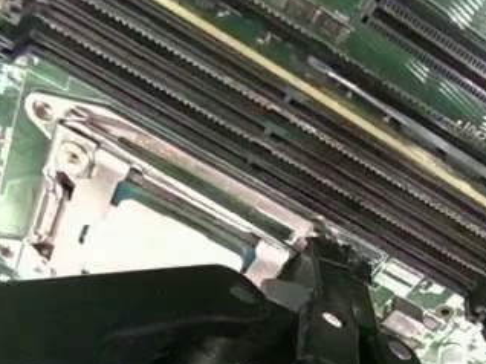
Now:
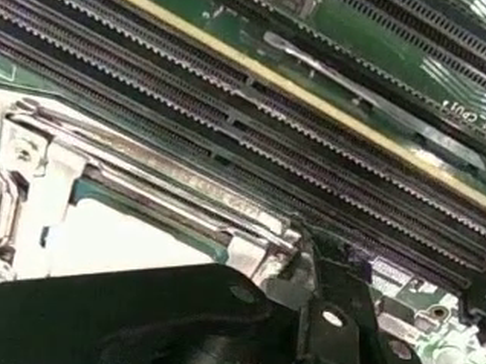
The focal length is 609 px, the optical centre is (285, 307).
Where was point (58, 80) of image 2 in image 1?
[110, 91]
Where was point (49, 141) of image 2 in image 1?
[97, 146]
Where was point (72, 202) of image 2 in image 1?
[113, 203]
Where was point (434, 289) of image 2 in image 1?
[442, 290]
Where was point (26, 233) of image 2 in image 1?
[67, 230]
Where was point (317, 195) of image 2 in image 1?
[340, 201]
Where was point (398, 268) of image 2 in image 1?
[409, 270]
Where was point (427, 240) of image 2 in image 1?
[437, 245]
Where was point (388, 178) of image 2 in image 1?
[405, 187]
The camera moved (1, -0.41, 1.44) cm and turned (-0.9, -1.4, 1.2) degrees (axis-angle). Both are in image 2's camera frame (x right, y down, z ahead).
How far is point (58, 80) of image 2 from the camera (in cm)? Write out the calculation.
In image 1: (110, 91)
Lens distortion: small
With the camera's turn undone = (110, 91) rotated by (0.9, 1.4, -1.2) degrees = (120, 85)
Parallax in x = 120 − 58 = 62 px
Pixels from centre = 120 − 285 = -165 px
Depth = (focal length × move right − pixels from centre × move ahead) ÷ parallax = (609 × 1 − (-165) × 1.44) ÷ 62 = (609 − (-237.6)) ÷ 62 = 846.6 ÷ 62 = 13.7 cm
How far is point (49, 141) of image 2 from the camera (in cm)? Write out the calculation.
In image 1: (97, 146)
Lens distortion: small
With the camera's turn undone = (97, 146) rotated by (0.9, 1.4, -1.2) degrees = (109, 141)
Parallax in x = 109 − 49 = 60 px
Pixels from centre = 109 − 285 = -176 px
Depth = (focal length × move right − pixels from centre × move ahead) ÷ parallax = (609 × 1 − (-176) × 1.44) ÷ 60 = (609 − (-253.44)) ÷ 60 = 862.44 ÷ 60 = 14.4 cm
